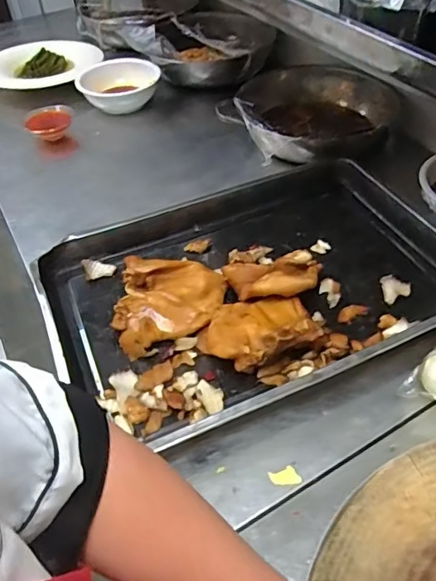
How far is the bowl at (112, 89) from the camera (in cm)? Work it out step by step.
Edges: (74, 86), (161, 75)
True size ≈ 21.9 cm
Size in pixels = √((161 - 74)² + (86 - 75)²) = 88 px
Focal length ≈ 500 px
Distance from the camera = focal length · true size / size in pixels = 500 · 21.9 / 88 = 124.4 cm
